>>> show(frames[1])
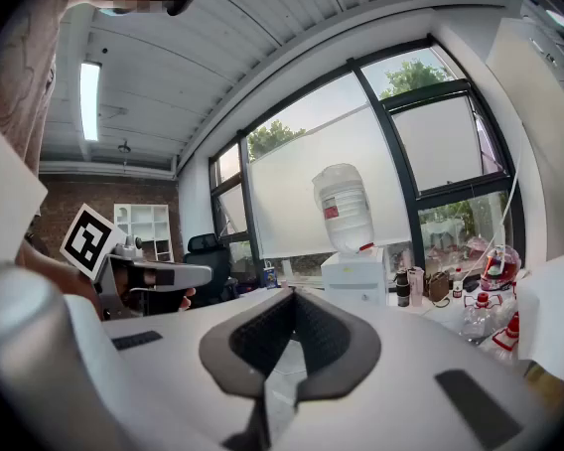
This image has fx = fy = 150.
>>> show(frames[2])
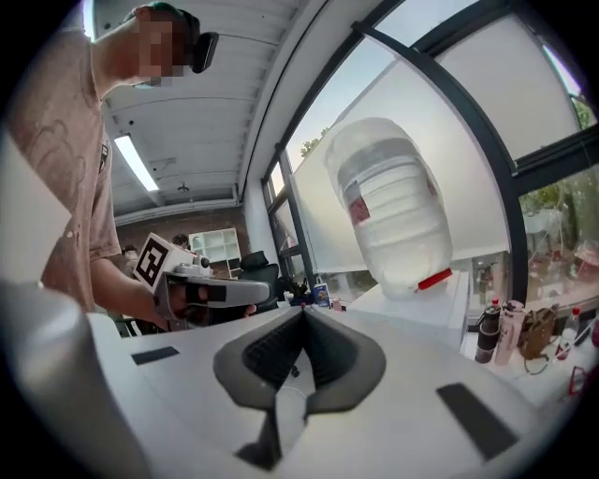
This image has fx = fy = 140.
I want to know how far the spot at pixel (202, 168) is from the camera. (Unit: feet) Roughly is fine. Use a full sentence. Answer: From where the picture was taken, the spot at pixel (202, 168) is about 7 ft away.
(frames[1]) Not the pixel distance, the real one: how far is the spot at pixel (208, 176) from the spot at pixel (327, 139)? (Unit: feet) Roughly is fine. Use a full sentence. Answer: From the spot at pixel (208, 176) to the spot at pixel (327, 139) it is 7 ft.
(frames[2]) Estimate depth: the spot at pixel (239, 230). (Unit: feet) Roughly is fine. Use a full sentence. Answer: The distance from the camera to the spot at pixel (239, 230) is 10 ft.
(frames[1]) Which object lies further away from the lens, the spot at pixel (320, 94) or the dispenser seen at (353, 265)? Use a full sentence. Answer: When the spot at pixel (320, 94) and the dispenser seen at (353, 265) are compared by camera distance, the farther is the spot at pixel (320, 94).
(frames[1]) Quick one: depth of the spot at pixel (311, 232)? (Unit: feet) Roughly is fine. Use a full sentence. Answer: Seen from the camera, the spot at pixel (311, 232) lies at a depth of 5 ft.
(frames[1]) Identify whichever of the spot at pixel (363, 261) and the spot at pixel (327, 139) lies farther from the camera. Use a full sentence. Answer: Ranking the spot at pixel (363, 261) and the spot at pixel (327, 139) by depth, the farther comes out as the spot at pixel (327, 139).
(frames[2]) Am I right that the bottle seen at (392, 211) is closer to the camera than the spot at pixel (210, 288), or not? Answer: No.
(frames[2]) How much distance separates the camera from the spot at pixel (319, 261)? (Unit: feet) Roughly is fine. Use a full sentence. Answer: From the lens, the spot at pixel (319, 261) is about 5 ft away.
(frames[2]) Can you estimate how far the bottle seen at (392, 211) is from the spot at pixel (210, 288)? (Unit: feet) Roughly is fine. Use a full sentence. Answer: The real-world distance between the spot at pixel (210, 288) and the bottle seen at (392, 211) is approximately 1 ft.
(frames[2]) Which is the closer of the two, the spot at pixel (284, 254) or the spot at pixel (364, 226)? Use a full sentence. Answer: In the depth comparison of the spot at pixel (284, 254) and the spot at pixel (364, 226), the closer one is the spot at pixel (364, 226).
